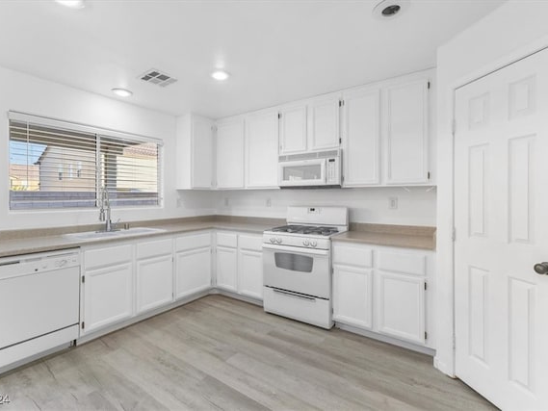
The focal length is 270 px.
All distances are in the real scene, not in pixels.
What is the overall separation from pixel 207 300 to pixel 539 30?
3660 mm

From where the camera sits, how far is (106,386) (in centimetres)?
183

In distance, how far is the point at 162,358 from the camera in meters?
2.18

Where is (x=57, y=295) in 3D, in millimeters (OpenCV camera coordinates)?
(-1776, 733, 2162)

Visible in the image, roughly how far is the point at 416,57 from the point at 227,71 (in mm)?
1614

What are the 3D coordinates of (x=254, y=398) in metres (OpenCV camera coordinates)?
(-0.13, 1.25, 1.76)

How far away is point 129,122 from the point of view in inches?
130

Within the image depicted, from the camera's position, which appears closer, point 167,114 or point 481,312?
point 481,312

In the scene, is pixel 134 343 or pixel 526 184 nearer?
pixel 526 184

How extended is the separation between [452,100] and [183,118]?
123 inches

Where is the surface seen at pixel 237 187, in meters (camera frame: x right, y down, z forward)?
(-0.52, -0.25, 3.80)

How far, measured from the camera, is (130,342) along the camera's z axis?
2.43 m

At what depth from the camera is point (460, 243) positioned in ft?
6.49

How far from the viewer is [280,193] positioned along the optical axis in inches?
150

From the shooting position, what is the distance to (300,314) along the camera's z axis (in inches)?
112

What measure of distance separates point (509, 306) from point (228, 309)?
8.34ft

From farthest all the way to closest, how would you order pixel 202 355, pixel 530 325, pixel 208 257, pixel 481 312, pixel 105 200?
pixel 208 257, pixel 105 200, pixel 202 355, pixel 481 312, pixel 530 325

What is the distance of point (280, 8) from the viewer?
1.68 meters

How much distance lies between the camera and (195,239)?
11.0 feet

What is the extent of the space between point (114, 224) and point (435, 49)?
11.6 ft

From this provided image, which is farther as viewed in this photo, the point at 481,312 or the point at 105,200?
the point at 105,200

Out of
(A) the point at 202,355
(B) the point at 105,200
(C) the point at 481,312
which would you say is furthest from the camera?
(B) the point at 105,200

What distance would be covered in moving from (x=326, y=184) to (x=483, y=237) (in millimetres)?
1483
